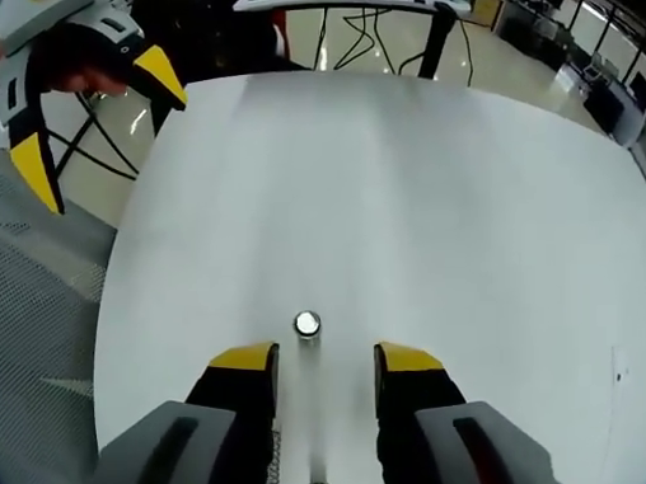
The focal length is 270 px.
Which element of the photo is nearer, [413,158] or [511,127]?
[413,158]

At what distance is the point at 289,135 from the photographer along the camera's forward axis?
0.278m

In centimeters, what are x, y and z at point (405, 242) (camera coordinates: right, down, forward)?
(7.0, 0.0, 22.3)

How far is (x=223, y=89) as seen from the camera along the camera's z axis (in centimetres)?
32.4

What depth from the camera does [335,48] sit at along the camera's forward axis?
1.840m

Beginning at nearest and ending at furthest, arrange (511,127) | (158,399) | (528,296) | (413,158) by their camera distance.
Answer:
(158,399) → (528,296) → (413,158) → (511,127)

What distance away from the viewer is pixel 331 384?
6.80 inches

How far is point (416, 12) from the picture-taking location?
0.666ft

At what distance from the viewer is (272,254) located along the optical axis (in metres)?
0.215

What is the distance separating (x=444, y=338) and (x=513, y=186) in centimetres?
20.6

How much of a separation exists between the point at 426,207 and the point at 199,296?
0.708ft

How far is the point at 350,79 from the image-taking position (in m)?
0.336

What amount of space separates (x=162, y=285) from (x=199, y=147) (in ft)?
0.526

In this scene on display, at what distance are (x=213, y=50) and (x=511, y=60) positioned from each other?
3.710 metres

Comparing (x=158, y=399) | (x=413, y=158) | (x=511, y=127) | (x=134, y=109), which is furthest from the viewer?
(x=134, y=109)

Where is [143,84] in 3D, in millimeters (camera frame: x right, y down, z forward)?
(-111, -95, 116)

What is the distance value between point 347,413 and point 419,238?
0.507ft

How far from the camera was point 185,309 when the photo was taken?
7.55 inches

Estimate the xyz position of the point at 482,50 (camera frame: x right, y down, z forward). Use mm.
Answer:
(1978, -2323, 2233)

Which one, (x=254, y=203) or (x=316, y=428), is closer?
(x=316, y=428)

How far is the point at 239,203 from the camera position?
9.32 inches

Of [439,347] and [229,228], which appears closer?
[439,347]

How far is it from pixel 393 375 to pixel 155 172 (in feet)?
0.983
